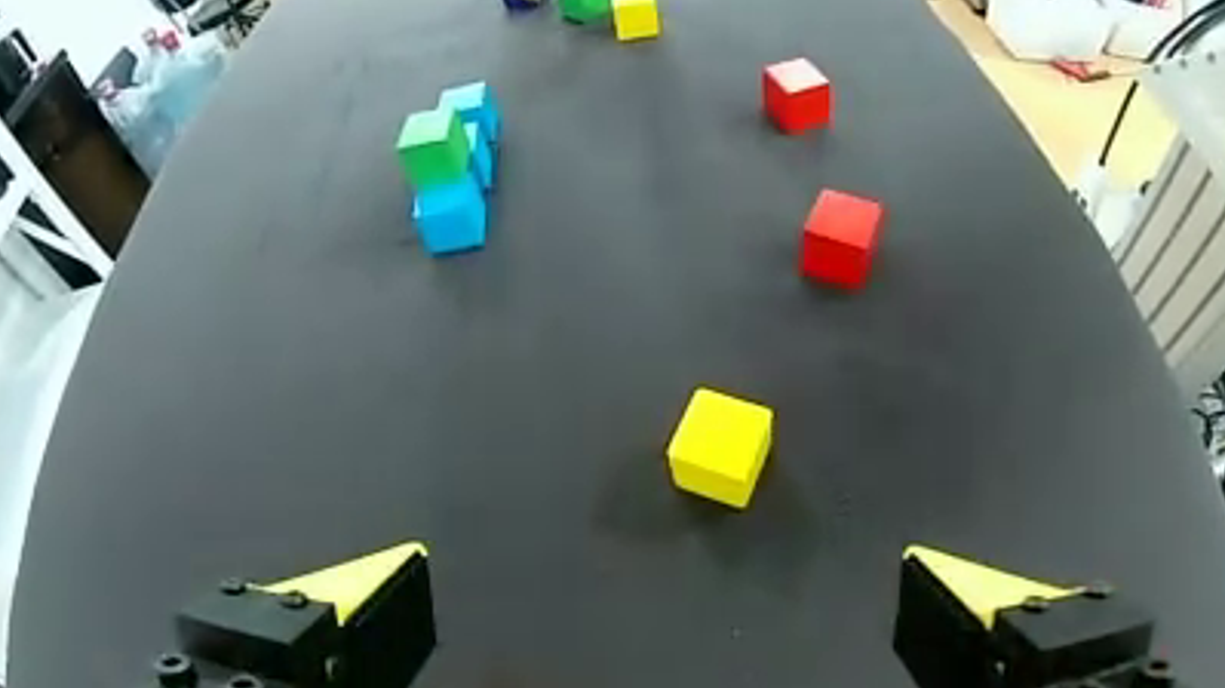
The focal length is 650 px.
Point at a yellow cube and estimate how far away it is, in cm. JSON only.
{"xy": [716, 453], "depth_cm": 22.7}
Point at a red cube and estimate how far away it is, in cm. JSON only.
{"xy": [839, 231], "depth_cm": 28.0}
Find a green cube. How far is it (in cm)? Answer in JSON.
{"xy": [431, 145], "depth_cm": 30.5}
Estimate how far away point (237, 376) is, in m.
0.31
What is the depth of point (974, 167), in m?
0.34
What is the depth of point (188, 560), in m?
0.24
